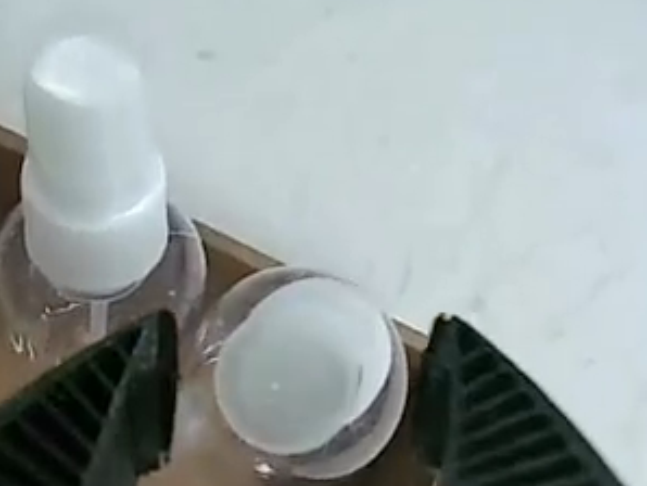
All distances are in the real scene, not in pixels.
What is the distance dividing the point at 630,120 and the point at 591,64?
23mm

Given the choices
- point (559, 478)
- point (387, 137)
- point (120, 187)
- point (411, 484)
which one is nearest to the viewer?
point (559, 478)

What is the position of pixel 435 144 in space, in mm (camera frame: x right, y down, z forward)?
(35, -31, 310)

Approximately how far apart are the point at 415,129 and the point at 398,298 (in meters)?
0.057

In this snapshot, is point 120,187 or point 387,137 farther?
point 387,137

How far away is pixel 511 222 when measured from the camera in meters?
0.305

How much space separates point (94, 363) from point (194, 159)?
171 mm

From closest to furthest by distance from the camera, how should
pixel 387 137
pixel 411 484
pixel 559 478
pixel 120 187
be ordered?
pixel 559 478, pixel 120 187, pixel 411 484, pixel 387 137

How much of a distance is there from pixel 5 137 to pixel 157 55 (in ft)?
0.220

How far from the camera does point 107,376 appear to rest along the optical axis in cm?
13.0

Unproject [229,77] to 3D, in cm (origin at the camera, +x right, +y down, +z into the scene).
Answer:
(-3.0, -5.2, 30.7)

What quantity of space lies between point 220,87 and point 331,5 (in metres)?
0.049

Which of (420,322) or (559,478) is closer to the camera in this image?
(559,478)

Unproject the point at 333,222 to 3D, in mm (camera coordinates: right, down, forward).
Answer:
(3, -6, 295)

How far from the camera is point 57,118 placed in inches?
5.05

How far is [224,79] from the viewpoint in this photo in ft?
1.005

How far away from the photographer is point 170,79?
303mm

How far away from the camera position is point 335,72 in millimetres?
314

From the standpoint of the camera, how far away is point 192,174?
0.959 feet

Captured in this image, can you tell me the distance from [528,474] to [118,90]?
0.071 m

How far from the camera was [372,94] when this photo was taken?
31.3 cm

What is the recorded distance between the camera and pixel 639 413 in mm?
289
